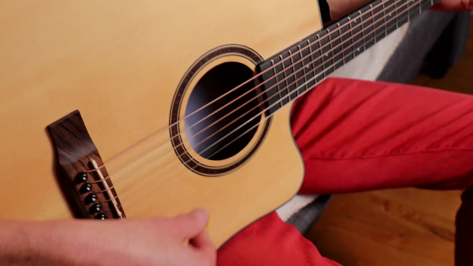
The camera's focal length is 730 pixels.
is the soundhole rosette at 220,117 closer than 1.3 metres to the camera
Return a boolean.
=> True
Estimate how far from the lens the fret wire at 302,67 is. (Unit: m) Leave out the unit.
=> 0.789
